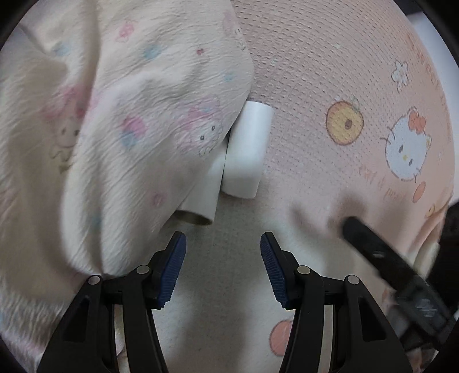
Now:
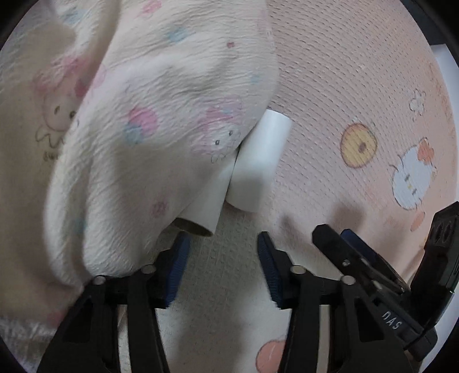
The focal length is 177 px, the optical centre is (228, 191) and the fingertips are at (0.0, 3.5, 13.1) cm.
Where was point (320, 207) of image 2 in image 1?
[315, 186]
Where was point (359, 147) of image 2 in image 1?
[345, 124]
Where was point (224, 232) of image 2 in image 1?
[224, 220]
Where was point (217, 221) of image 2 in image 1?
[214, 209]
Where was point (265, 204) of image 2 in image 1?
[261, 189]
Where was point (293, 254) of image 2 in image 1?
[296, 237]
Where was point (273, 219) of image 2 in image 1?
[271, 203]
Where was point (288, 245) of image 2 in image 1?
[289, 228]
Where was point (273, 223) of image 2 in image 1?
[271, 207]
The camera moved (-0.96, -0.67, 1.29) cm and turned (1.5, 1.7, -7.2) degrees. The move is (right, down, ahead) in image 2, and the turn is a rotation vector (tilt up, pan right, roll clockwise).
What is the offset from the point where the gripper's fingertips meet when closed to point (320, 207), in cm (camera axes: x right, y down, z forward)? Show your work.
In image 1: (315, 186)
Lens distortion: too large to triangulate
Estimated depth: about 20.8 cm
Right of the camera: about 12.1 cm
Down from the camera: about 2.0 cm
Offset = (right, down, depth) - fingertips = (12.1, 2.0, 20.8) - (0.0, 3.5, 13.1) = (12.1, -1.5, 7.7) cm
Between the fingers? no
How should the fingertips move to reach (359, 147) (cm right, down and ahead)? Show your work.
In image 1: (345, 124)
Lens distortion: too large to triangulate
Estimated depth: about 18.1 cm
Right of the camera: about 17.3 cm
Down from the camera: about -5.9 cm
Offset = (right, down, depth) - fingertips = (17.3, -5.9, 18.1) - (0.0, 3.5, 13.1) = (17.3, -9.4, 5.0) cm
Between the fingers? no
